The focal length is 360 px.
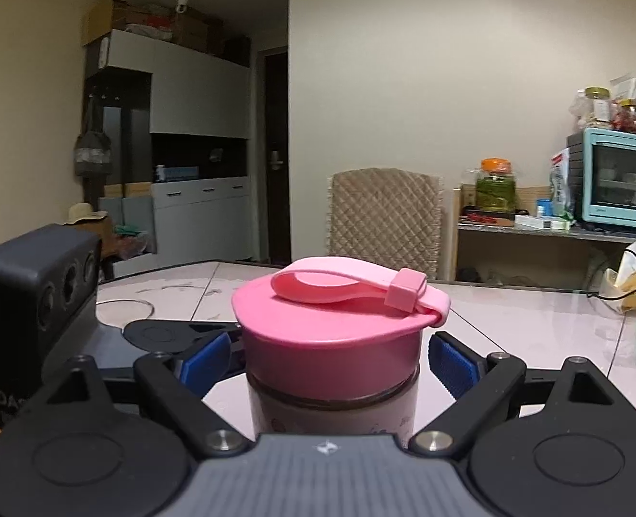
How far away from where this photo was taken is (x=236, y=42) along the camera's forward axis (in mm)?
2923

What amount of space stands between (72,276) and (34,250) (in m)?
0.03

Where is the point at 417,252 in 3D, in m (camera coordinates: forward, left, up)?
(1.240, -0.351, 0.023)

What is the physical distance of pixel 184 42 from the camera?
2250 mm

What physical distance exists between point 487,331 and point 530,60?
46.68 inches

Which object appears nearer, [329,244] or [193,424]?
[193,424]

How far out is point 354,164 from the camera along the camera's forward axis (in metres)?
1.43

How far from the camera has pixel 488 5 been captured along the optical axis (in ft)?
3.39

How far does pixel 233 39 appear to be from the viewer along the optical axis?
2.90 metres

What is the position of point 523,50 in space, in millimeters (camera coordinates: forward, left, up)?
(1027, -778, 793)

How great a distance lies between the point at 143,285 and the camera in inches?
25.04

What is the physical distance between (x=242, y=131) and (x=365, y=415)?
3.34m

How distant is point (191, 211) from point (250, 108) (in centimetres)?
122.6

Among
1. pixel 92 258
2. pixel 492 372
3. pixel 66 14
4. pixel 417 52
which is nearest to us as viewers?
pixel 492 372

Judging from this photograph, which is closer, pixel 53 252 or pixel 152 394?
pixel 152 394

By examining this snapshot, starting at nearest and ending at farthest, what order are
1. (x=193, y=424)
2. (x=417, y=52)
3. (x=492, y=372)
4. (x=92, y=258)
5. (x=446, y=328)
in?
1. (x=193, y=424)
2. (x=492, y=372)
3. (x=92, y=258)
4. (x=446, y=328)
5. (x=417, y=52)

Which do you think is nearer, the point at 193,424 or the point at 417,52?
the point at 193,424

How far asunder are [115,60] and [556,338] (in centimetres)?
256.2

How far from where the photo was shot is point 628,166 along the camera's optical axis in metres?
0.78

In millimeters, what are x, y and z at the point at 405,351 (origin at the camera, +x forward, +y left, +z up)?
(127, -32, -35)

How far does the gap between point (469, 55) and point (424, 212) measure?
0.66 metres

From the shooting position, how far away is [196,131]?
2.63 metres

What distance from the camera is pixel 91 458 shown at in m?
0.04
